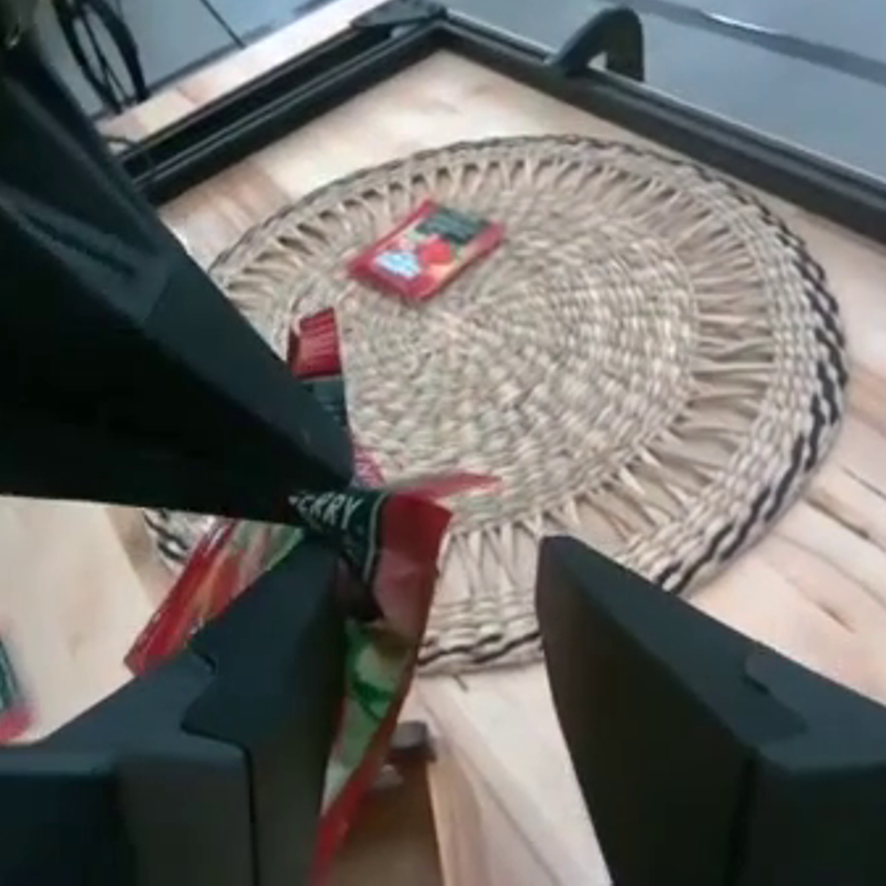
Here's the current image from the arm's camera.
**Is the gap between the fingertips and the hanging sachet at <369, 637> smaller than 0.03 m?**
Yes

